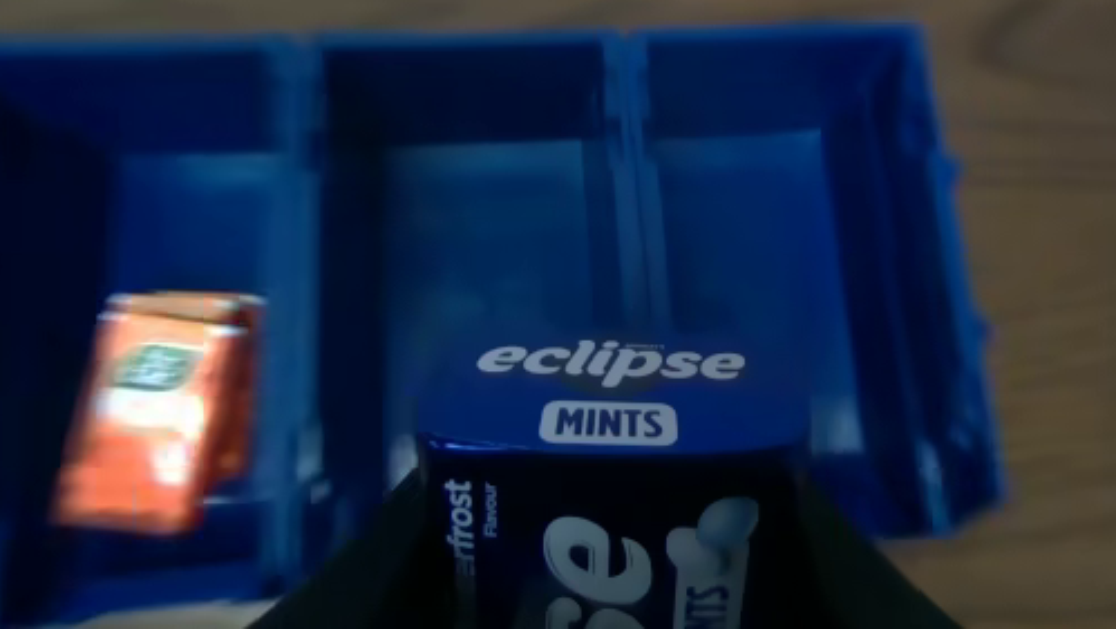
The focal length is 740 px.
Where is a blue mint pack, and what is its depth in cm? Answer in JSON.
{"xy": [611, 446], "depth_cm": 6.0}
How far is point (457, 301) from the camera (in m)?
0.278
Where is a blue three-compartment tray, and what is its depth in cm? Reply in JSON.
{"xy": [441, 189], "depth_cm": 28.7}
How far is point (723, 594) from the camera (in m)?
0.062
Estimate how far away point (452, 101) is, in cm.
25.7
